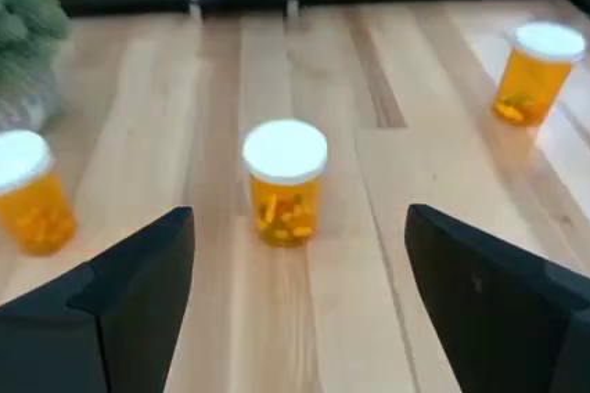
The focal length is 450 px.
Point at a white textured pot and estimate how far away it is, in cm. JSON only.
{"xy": [13, 107], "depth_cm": 32.2}
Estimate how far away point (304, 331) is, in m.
0.23
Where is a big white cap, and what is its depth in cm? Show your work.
Location: (285, 144)
Endpoints: (243, 152), (326, 152)
Apparent size = 326 − 243 = 83 px
True size ≈ 4.4 cm
Depth = focal length × true size ÷ apparent size = 450 × 4.4 ÷ 83 = 23.9 cm
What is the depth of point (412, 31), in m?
0.46
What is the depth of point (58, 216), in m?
0.27
